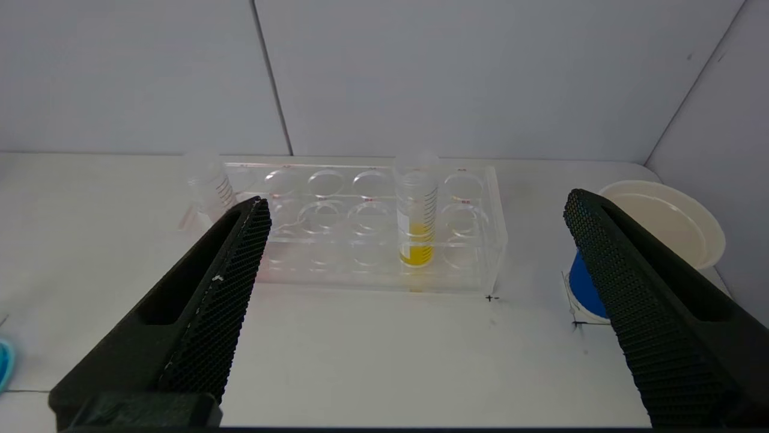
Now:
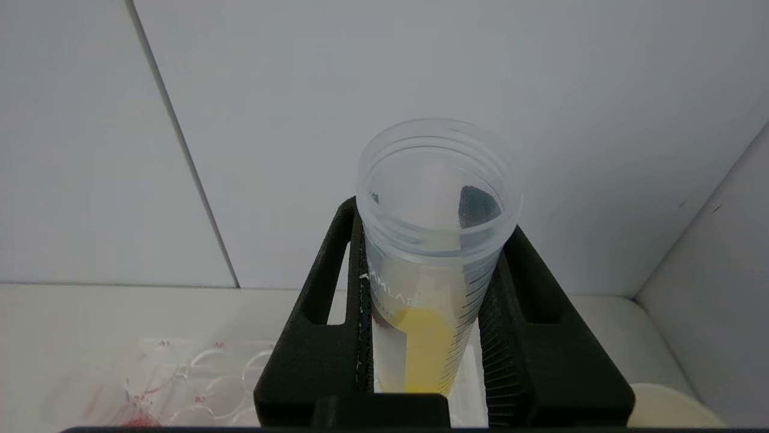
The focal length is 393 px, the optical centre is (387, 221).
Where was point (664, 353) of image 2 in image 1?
hidden
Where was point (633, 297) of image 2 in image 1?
[643, 163]
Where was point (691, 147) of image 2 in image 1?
out of view
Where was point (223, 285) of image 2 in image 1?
[281, 154]
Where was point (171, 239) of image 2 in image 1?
[236, 104]
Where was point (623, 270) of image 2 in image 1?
[634, 134]
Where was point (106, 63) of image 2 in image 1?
out of view
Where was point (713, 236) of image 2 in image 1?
[716, 84]
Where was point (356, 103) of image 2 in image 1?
out of view
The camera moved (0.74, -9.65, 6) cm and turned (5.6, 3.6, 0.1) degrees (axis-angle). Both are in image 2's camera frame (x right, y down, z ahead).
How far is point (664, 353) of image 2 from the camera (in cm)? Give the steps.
Same point in image 1: hidden, so can't triangulate
Depth by eye ≈ 34.9 cm
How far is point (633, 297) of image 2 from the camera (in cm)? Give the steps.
Same point in image 1: (643, 163)
Lens distortion: small
Without the rotation = (643, 163) rotated by (-5.6, -3.6, -0.1) degrees = (607, 203)
Shift in y = 203 - 297 = -94 px
Pixels from centre = 203 - 221 = -18 px
Depth = (focal length × move down - pixels from centre × move ahead) / shift = (393 × (-9.65) - (-18) × 6) / (-94) = (-3792.45 - (-108)) / (-94) = -3684.45 / (-94) = 39.2 cm
